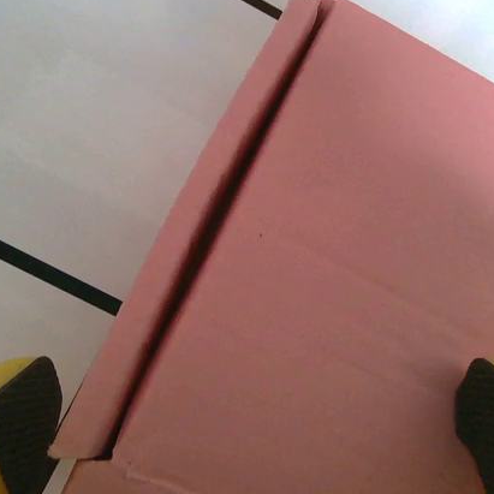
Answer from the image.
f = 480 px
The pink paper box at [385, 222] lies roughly 0.04 m from the fingertips.
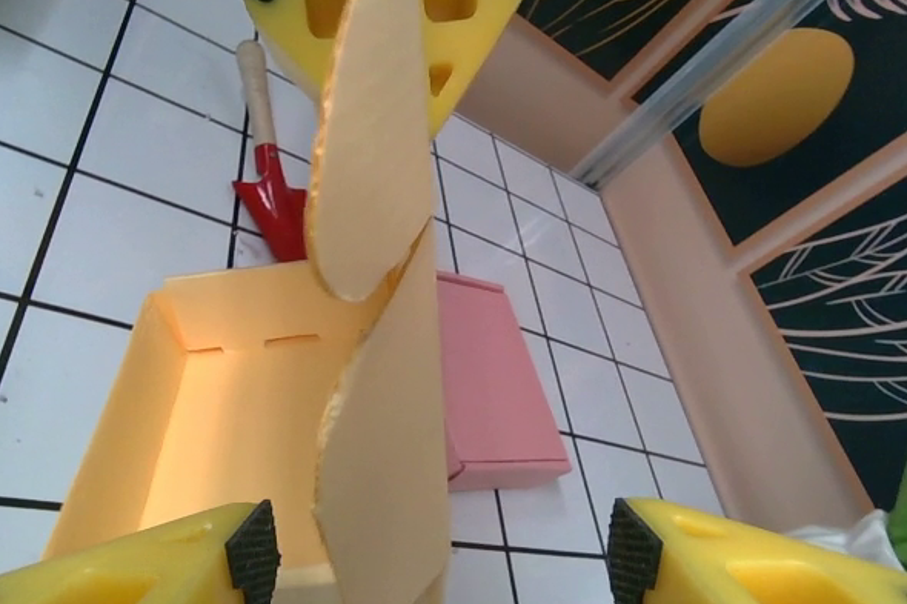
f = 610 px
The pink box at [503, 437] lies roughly 0.31 m from the fingertips.
